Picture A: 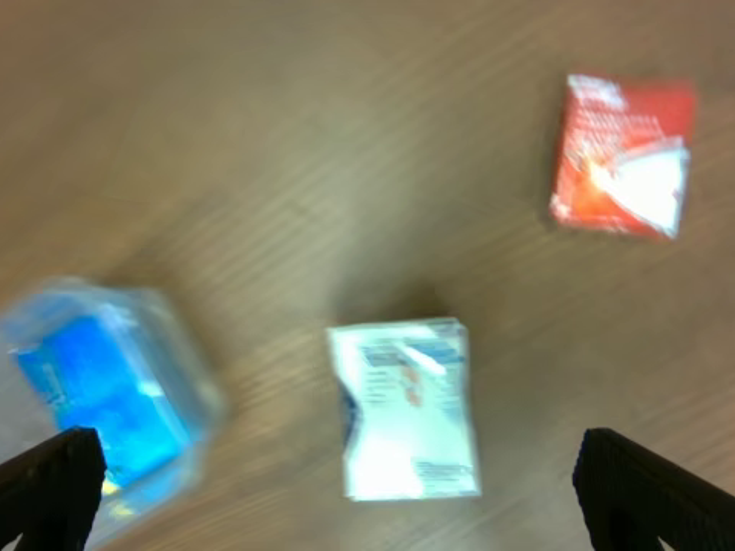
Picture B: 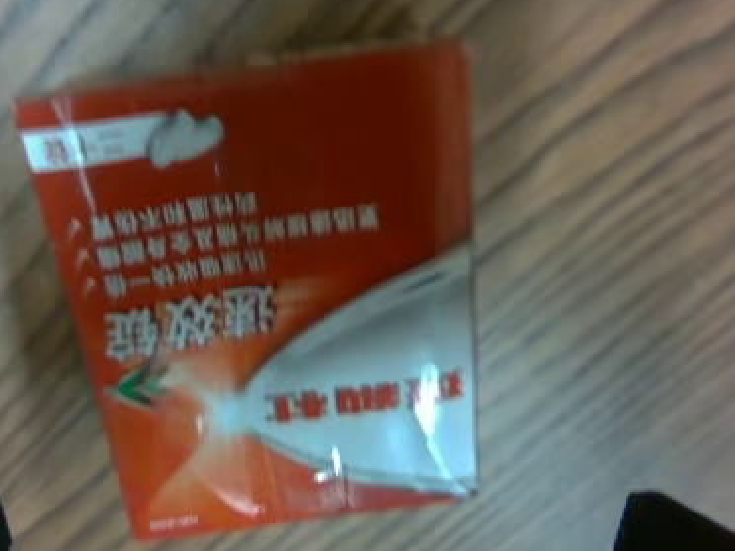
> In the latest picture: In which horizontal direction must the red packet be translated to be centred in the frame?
Right
